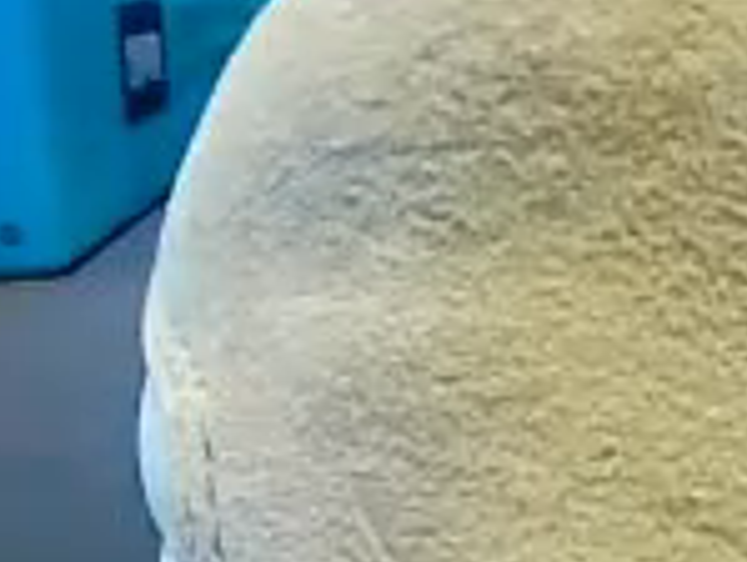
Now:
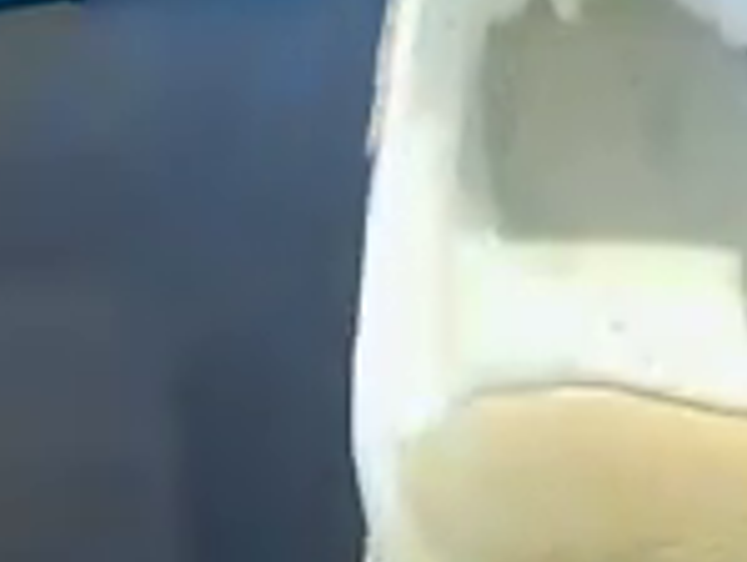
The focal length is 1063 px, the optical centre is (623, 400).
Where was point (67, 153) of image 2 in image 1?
[17, 392]
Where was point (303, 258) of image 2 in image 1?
hidden
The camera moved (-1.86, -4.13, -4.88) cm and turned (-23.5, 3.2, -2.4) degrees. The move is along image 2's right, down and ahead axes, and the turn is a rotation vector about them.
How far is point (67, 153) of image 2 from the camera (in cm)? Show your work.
In image 1: (17, 392)
Lens distortion: too large to triangulate
Estimated depth ≈ 29.0 cm
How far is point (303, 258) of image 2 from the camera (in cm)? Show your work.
In image 1: hidden, so can't triangulate
Estimated depth ≈ 26.3 cm
